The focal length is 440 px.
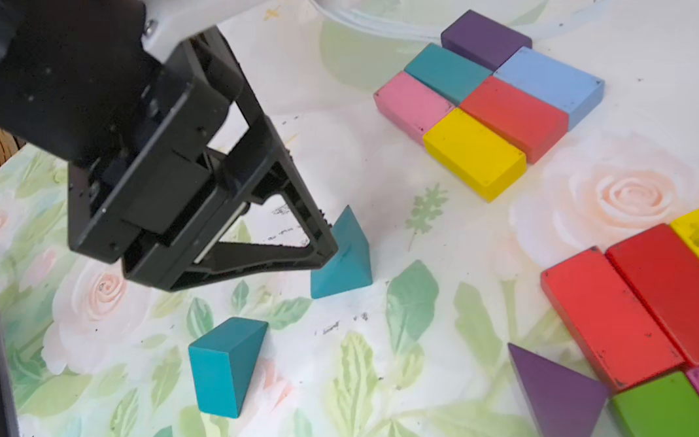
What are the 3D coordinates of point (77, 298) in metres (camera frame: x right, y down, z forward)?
(-0.222, 0.062, 0.355)

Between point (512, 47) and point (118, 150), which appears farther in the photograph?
point (512, 47)

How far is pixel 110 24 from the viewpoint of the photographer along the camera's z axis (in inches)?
5.62

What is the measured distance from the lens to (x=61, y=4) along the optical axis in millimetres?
133

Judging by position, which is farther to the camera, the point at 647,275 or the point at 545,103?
the point at 545,103

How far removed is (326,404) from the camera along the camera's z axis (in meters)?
0.234

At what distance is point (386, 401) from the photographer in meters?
0.224

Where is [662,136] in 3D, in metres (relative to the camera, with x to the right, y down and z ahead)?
(0.172, -0.041, 0.247)

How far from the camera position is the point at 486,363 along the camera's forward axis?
21.6cm

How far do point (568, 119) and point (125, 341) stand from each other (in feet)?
1.065

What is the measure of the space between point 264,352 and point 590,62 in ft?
0.882

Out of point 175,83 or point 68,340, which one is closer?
point 175,83

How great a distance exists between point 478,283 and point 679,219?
9.6 centimetres

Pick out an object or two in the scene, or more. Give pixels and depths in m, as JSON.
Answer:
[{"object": "purple triangle", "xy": [558, 409], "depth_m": 0.169}]

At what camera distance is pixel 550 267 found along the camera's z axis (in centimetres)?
21.6

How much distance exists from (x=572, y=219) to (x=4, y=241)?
19.86 inches

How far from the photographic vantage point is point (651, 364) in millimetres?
178

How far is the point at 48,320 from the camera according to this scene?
1.160 ft
